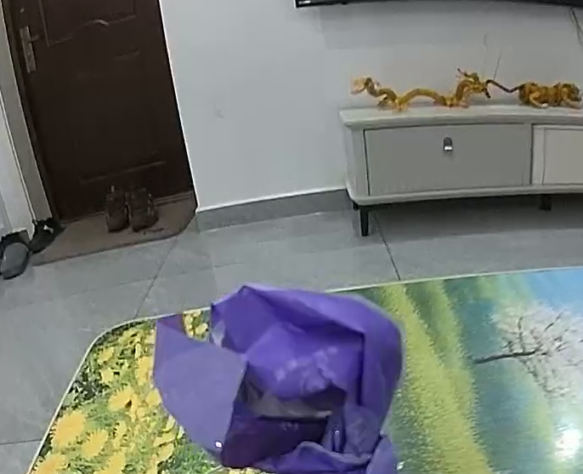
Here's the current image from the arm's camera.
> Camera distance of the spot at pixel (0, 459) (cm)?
102.1 cm
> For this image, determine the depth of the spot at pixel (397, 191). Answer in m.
1.771 m
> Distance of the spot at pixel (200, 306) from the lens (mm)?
1543 mm
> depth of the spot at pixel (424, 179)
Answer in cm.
175.3 cm
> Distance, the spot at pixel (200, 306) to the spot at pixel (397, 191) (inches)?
30.0 in
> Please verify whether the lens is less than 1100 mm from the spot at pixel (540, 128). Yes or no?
no
